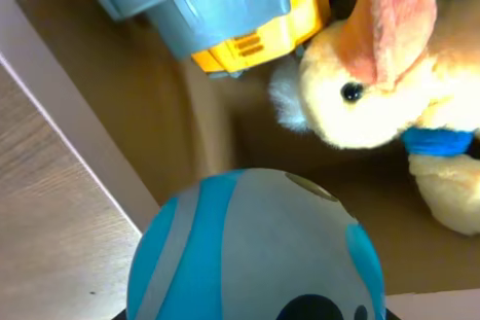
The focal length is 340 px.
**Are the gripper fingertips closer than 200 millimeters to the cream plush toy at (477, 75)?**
Yes

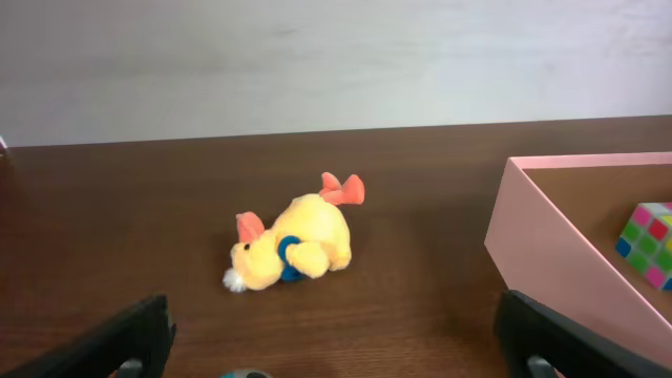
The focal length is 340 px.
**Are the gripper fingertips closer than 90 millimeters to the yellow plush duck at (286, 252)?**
No

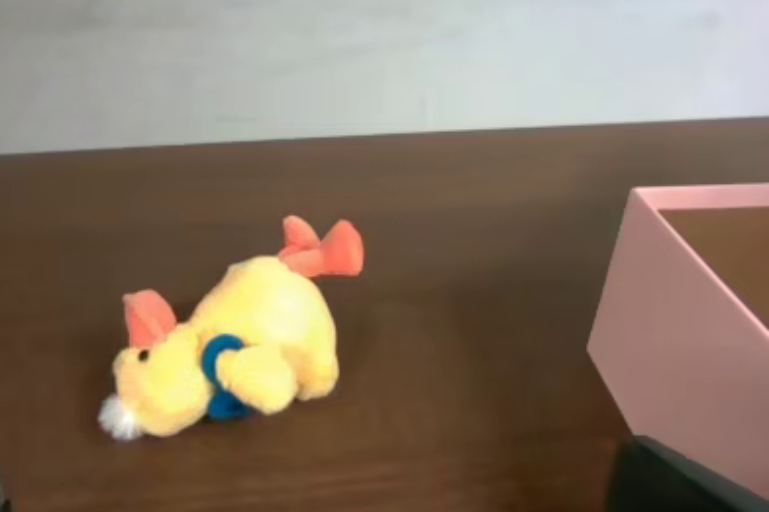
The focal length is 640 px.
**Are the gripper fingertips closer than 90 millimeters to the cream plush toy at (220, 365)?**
No

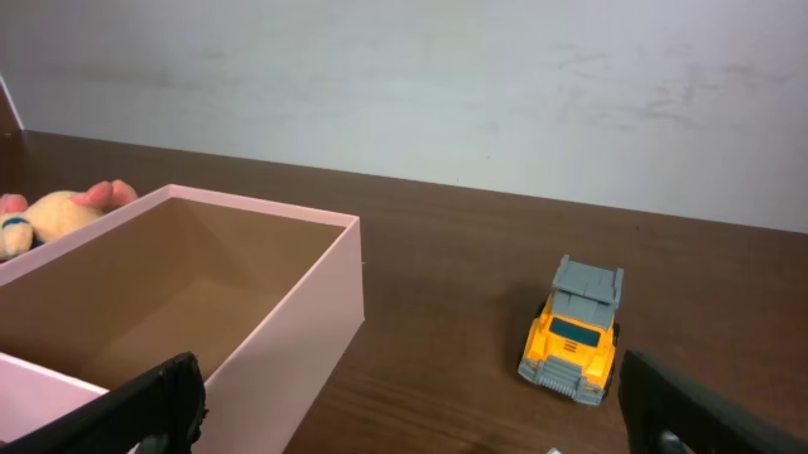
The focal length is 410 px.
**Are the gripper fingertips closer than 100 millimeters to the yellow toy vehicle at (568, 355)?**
No

